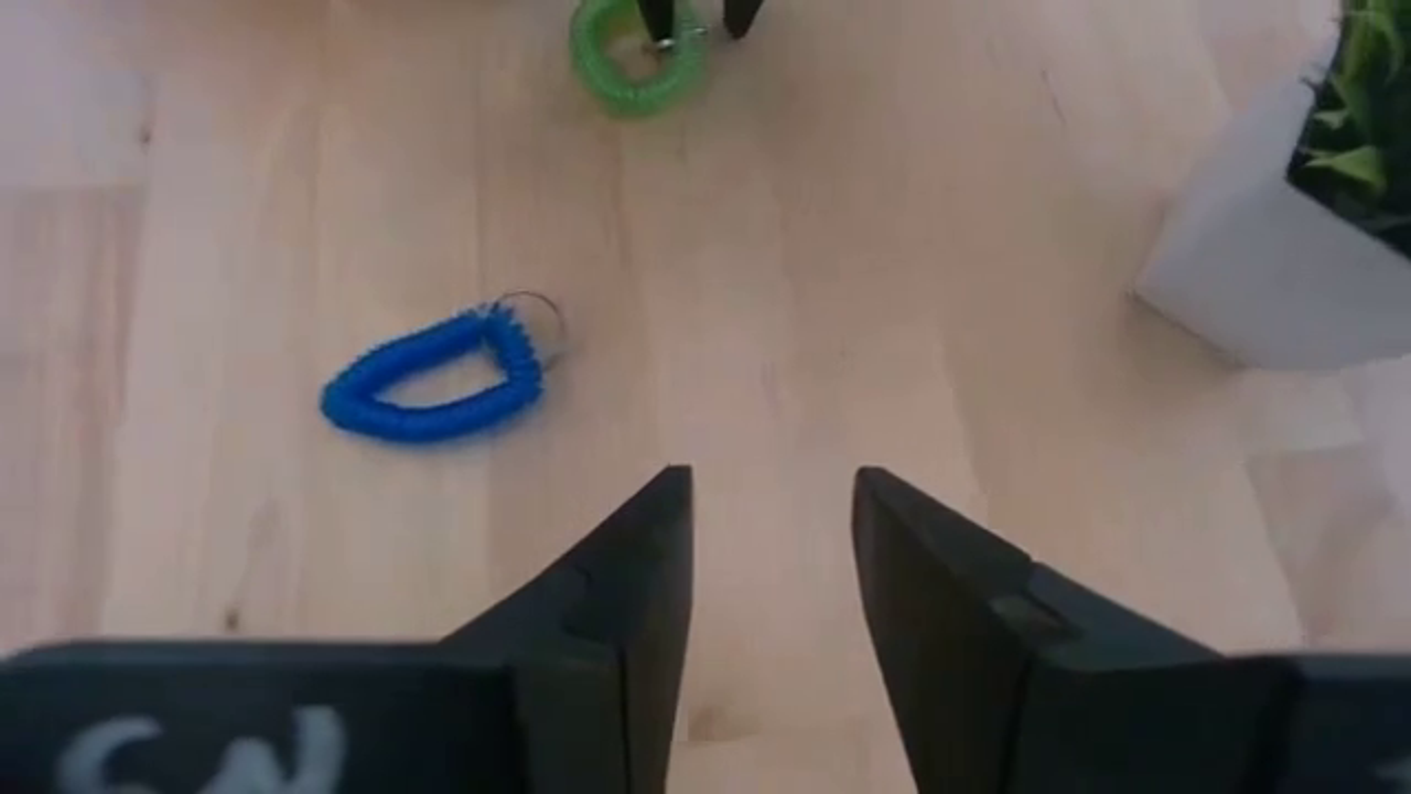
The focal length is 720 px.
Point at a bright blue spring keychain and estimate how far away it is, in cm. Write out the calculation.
Position in the image: (488, 327)
Endpoints: (338, 425), (534, 346)
Size in the image = √((534 - 338)² + (425 - 346)²) = 211 px
Real size ≈ 5.5 cm
Distance = focal length · real size / size in the image = 720 · 5.5 / 211 = 18.8 cm
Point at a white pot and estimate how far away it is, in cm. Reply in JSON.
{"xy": [1266, 274], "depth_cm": 19.7}
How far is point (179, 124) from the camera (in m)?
0.21
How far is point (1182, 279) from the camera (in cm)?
21.9
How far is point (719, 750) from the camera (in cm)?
18.4
